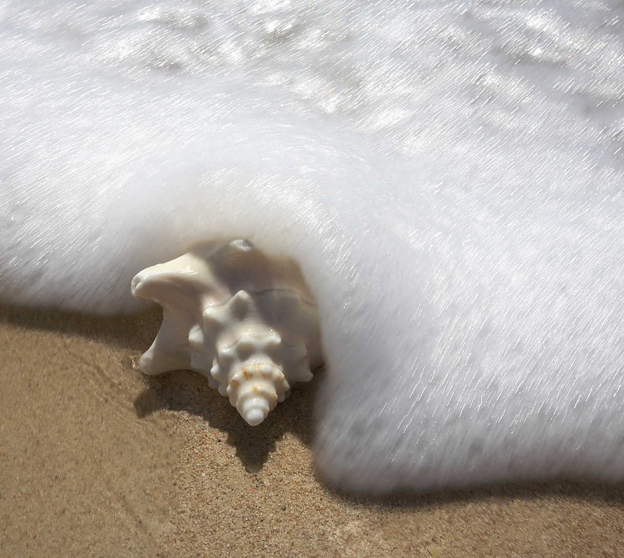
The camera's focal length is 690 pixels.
depth of the surface at 68,90
(Unit: metres) Round it. Use a full sentence.

The camera is separated from the surface at 68,90 by 0.59 meters.

In this photo, does the surface at 284,294 lie less than 0.2 meters from the point the shot was taken from? Reply YES or NO.

NO

Depth to the white conch shell seen at 233,323, please. (Unit: metres) Round it. Use a full sentence.

Judging by eye, the white conch shell seen at 233,323 is 0.45 meters from the camera.

Compare the depth of the surface at 336,89 and the surface at 473,391; which is closer to the camera? Use a full sentence.

The surface at 336,89 and the surface at 473,391 differ in depth, and the closer of them is the surface at 473,391.

How far apart, point to point, are the white conch shell seen at 233,323 and the surface at 336,89 in metres? Round it. Use a full sentence.

The distance of the white conch shell seen at 233,323 from the surface at 336,89 is about 0.25 meters.

The surface at 473,391 from the surface at 68,90, distance in metres? Round it. Use a full sentence.

The distance from the surface at 473,391 to the surface at 68,90 is 0.41 meters.

